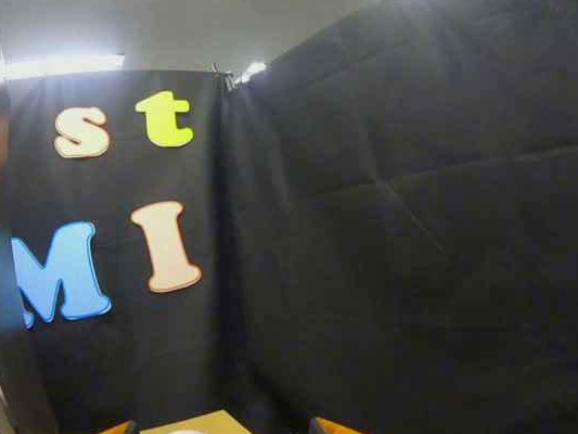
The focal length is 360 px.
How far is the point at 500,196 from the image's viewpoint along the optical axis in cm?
57.3

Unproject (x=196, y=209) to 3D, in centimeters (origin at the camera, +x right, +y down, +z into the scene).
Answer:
(-27.0, -2.7, 99.6)

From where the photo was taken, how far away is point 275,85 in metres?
1.013

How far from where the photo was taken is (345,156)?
83.3cm

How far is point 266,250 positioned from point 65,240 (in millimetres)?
557

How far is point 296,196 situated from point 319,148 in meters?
0.160

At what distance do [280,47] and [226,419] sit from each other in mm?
2926

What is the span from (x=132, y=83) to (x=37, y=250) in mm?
725

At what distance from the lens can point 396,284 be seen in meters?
0.712

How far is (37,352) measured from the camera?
636 millimetres

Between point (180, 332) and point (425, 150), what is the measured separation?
80.3cm

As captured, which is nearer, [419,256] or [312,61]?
[419,256]

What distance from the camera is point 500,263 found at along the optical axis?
0.564 m

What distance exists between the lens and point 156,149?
1002 millimetres

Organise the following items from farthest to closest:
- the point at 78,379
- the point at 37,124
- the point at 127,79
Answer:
the point at 127,79 → the point at 37,124 → the point at 78,379

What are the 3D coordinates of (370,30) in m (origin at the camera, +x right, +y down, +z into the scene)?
(0.240, -0.564, 0.782)

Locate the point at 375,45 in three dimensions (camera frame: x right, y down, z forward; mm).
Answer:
(243, -506, 775)

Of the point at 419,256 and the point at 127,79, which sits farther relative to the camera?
the point at 127,79

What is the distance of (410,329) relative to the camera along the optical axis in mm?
675

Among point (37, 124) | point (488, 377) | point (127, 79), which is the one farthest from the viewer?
point (127, 79)

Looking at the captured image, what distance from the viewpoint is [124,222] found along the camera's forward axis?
2.872 ft

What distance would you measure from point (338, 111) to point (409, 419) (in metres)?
0.853

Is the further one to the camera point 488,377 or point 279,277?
point 279,277
